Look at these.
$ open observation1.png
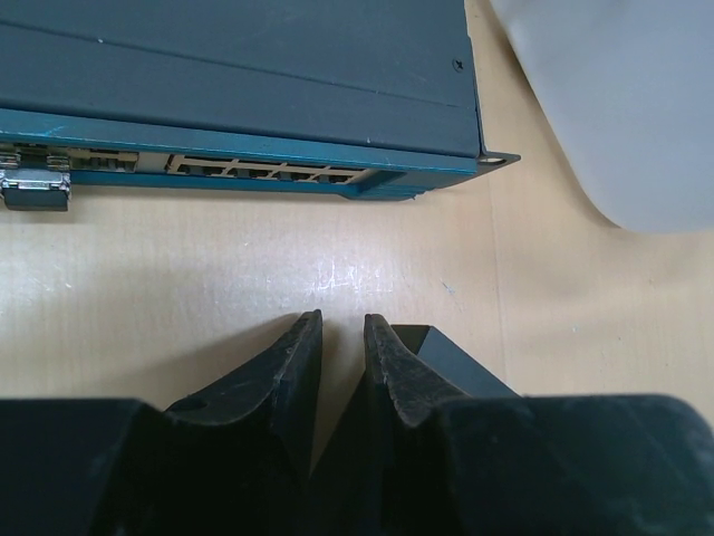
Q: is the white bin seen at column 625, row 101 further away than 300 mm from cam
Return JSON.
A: {"value": false}
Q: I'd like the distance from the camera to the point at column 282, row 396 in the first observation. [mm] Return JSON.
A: {"value_mm": 84}
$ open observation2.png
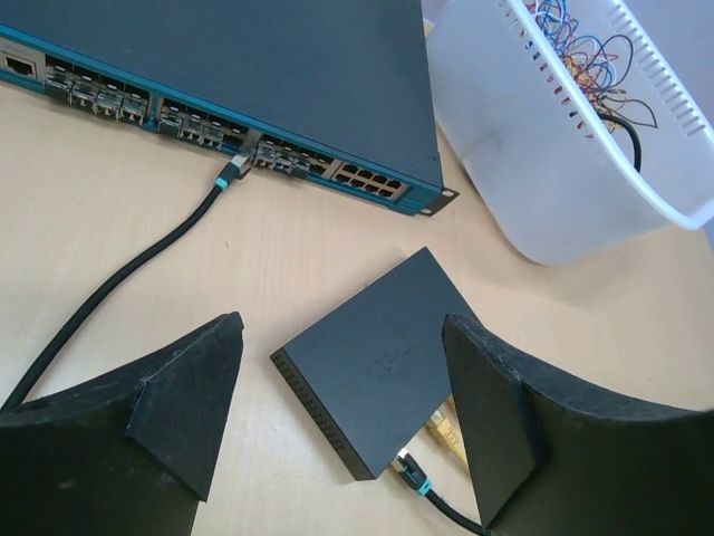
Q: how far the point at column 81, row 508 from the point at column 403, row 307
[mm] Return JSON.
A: {"value_mm": 268}
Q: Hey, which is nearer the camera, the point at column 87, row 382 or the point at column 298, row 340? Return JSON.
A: {"value": "point at column 87, row 382"}
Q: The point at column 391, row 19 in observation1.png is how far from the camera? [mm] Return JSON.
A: {"value_mm": 127}
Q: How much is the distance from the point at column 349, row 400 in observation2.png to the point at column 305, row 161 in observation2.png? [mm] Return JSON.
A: {"value_mm": 182}
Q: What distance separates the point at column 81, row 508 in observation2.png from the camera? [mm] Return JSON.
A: {"value_mm": 68}
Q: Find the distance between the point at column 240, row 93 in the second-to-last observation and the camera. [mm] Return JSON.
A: {"value_mm": 102}
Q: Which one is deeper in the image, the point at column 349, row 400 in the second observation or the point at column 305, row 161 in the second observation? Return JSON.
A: {"value": "point at column 305, row 161 in the second observation"}
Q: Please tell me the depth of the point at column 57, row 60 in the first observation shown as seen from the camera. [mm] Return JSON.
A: {"value_mm": 84}
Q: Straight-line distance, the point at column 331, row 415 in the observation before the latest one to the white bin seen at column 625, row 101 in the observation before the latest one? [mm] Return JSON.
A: {"value_mm": 177}
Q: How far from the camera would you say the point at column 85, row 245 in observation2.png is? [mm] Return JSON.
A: {"value_mm": 255}
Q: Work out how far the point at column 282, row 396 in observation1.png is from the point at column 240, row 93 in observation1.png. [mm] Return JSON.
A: {"value_mm": 70}
